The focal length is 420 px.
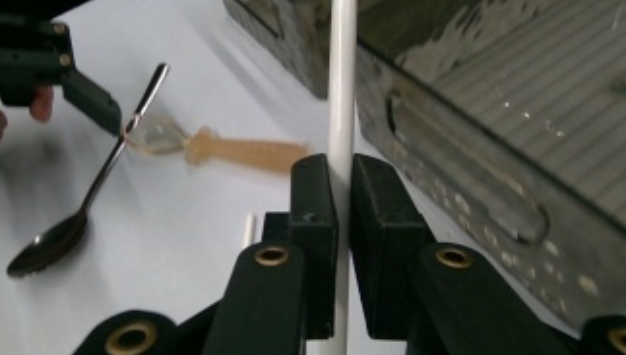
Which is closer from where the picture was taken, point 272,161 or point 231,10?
point 272,161

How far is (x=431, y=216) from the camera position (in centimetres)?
21.5

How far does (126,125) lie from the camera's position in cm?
29.6

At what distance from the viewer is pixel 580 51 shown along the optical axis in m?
0.260

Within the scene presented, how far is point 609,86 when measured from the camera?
24.1cm

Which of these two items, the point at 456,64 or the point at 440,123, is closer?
the point at 440,123

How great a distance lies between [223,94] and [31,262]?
158 millimetres

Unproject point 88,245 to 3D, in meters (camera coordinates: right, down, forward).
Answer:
(-0.133, 0.040, 0.244)

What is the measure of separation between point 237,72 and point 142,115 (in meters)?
0.076

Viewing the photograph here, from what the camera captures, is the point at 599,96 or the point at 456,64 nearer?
the point at 599,96

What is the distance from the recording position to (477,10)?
24.6 cm

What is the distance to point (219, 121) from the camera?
284 mm

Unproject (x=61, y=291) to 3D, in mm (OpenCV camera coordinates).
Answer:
(-140, 63, 230)

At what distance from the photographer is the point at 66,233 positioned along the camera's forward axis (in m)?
0.241

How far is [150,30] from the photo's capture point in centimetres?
36.5

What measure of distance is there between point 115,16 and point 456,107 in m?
0.360

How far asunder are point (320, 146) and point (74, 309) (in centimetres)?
16.3

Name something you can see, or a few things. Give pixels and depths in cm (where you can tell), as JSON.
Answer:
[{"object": "long white straw", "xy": [344, 41]}, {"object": "metal spoon", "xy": [55, 243], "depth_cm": 23.6}]
